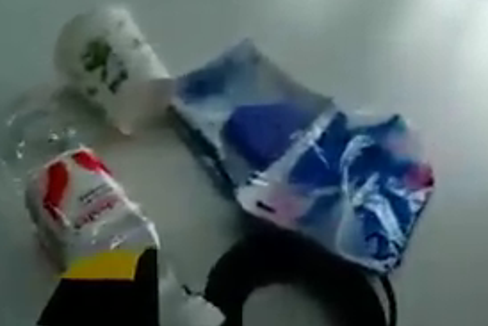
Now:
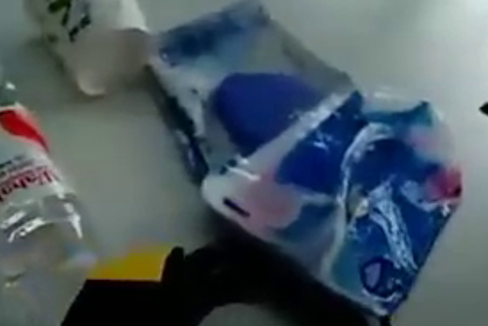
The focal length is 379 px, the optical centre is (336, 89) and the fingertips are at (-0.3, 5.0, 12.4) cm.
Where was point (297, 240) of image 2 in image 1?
[315, 224]
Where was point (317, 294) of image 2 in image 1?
[335, 262]
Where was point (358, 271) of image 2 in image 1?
[362, 243]
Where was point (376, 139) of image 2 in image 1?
[362, 147]
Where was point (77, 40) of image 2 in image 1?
[118, 91]
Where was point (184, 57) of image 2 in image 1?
[196, 96]
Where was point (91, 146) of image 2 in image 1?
[138, 175]
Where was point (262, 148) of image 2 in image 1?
[274, 164]
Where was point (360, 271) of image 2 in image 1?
[364, 243]
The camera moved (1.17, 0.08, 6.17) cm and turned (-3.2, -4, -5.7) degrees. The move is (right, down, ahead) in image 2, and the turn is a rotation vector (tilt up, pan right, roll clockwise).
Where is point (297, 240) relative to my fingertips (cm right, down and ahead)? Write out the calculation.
In image 1: (315, 224)
Lens distortion: small
With the camera's turn undone = (315, 224) rotated by (3.2, 4, 5.7) degrees = (330, 199)
Shift in y = 199 - 240 = -41 px
Pixels from centre = 199 - 89 = 110 px
Depth = (focal length × move down - pixels from centre × move ahead) / shift = (379 × 0.08 - 110 × 6.17) / (-41) = (30.32 - 678.7) / (-41) = -648.38 / (-41) = 15.8 cm
Right of the camera ≈ -1.7 cm
Down from the camera ≈ 6.7 cm
Offset = (right, down, depth) - fingertips = (-1.7, 6.7, 15.8) - (-0.3, 5.0, 12.4) = (-1.4, 1.7, 3.4) cm
Between the fingers? no
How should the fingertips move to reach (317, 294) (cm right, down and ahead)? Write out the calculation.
In image 1: (335, 262)
Lens distortion: noticeable, but triangulation still works here
With the camera's turn undone = (335, 262) rotated by (3.2, 4, 5.7) degrees = (345, 238)
Shift in y = 238 - 294 = -56 px
Pixels from centre = 238 - 89 = 149 px
Depth = (focal length × move down - pixels from centre × move ahead) / shift = (379 × 0.08 - 149 × 6.17) / (-56) = (30.32 - 919.33) / (-56) = -889.01 / (-56) = 15.9 cm
Right of the camera ≈ -0.9 cm
Down from the camera ≈ 9.6 cm
Offset = (right, down, depth) - fingertips = (-0.9, 9.6, 15.9) - (-0.3, 5.0, 12.4) = (-0.6, 4.6, 3.5) cm
Between the fingers? no
